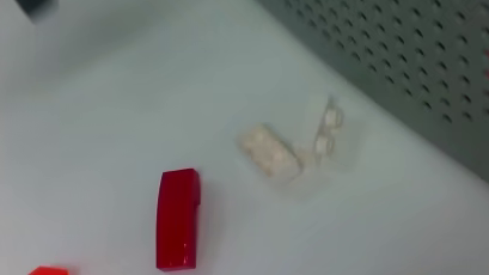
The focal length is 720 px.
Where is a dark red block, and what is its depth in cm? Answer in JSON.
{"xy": [178, 219], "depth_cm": 31.5}
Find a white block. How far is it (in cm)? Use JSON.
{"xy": [269, 152], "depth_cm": 33.3}
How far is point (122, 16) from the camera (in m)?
0.441
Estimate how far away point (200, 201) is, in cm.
33.4
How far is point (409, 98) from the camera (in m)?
0.291
